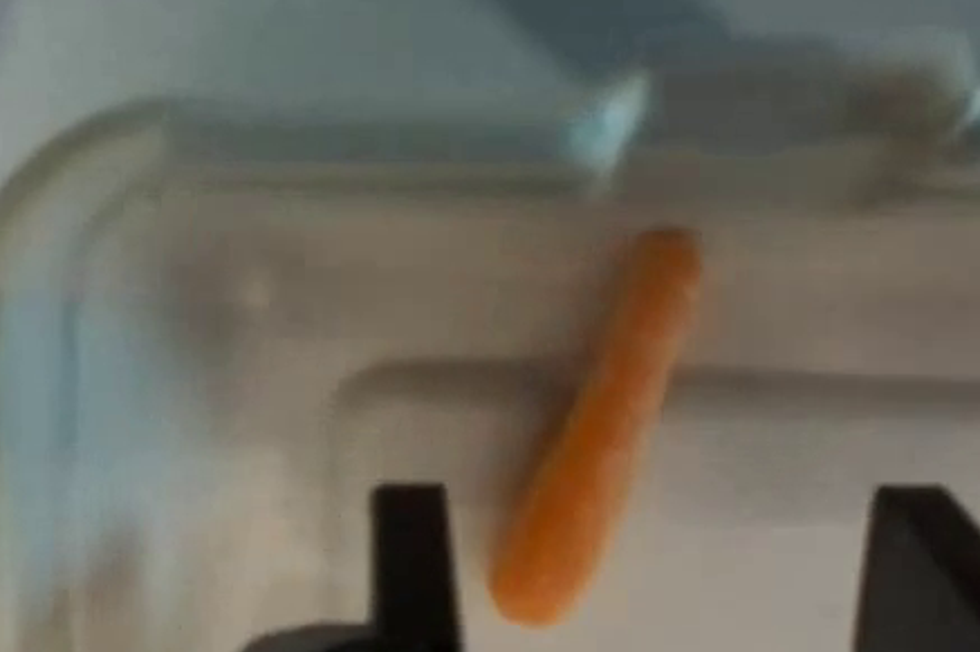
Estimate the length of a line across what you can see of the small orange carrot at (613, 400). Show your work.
Real size ~ 4.7 cm
Edges: (516, 624), (688, 230)
Size in pixels = sqrt((688 - 516)**2 + (624 - 230)**2) = 430 px
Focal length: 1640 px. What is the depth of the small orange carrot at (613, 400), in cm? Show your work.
Depth = focal length * real size / size in pixels = 1640 * 4.7 / 430 = 17.9 cm
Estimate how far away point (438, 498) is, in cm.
16.1
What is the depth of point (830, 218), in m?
0.165
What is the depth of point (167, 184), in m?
0.149
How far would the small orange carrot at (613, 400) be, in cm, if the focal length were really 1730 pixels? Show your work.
Depth = focal length * real size / size in pixels = 1730 * 4.7 / 430 = 18.9 cm
